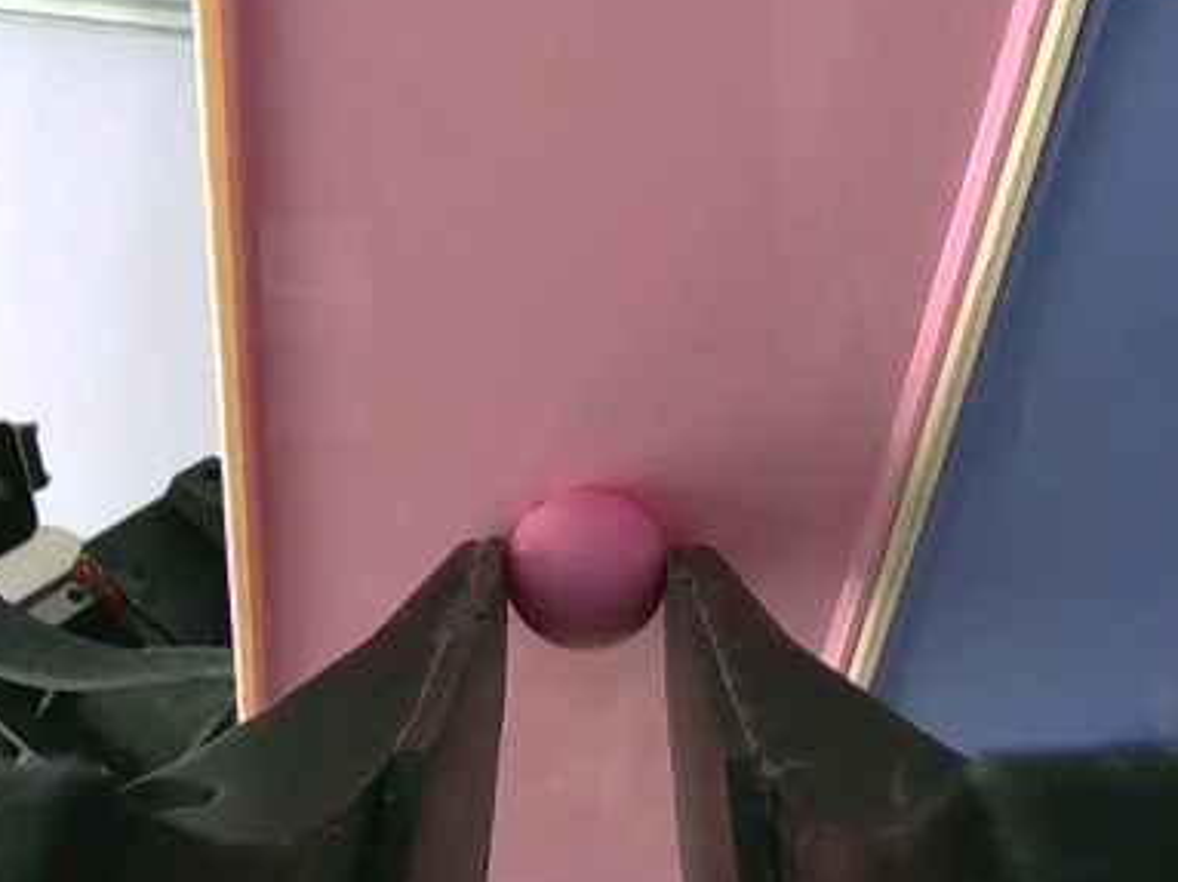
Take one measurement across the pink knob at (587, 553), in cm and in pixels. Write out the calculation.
Actual span ≈ 1.8 cm
Opposite edges: (587, 490), (587, 646)
Span in the image = 646 - 490 = 156 px
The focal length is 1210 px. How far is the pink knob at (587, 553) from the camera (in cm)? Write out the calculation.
Distance = focal length · actual span / span in the image = 1210 · 1.8 / 156 = 14.0 cm
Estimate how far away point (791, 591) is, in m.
0.15
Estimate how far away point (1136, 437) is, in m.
0.14
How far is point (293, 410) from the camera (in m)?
0.14
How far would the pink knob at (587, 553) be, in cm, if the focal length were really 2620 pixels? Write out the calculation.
Distance = focal length · actual span / span in the image = 2620 · 1.8 / 156 = 30.2 cm
